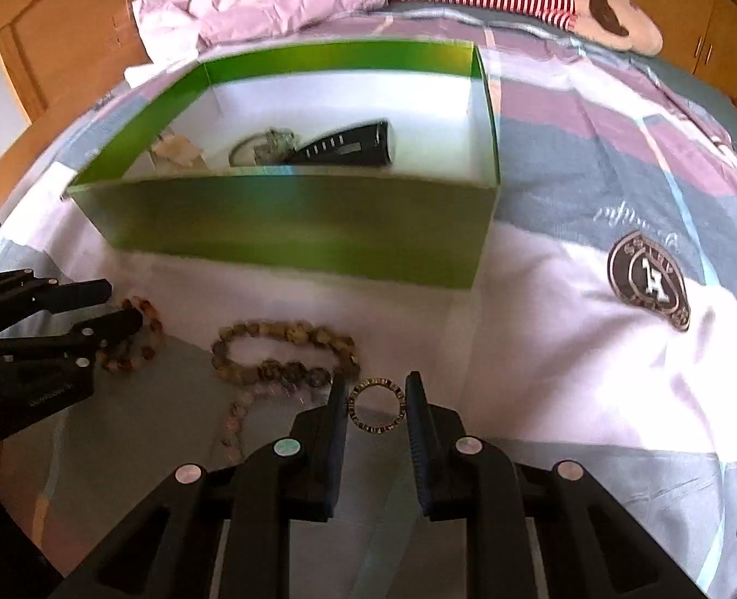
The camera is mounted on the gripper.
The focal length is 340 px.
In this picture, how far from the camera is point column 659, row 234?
About 181 millimeters.

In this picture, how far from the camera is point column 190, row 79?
About 243 millimeters.

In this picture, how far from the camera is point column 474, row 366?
About 149 millimeters.

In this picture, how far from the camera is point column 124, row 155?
About 200 millimeters.

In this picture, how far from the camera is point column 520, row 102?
About 281 millimeters.

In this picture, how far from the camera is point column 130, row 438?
About 139 millimeters.

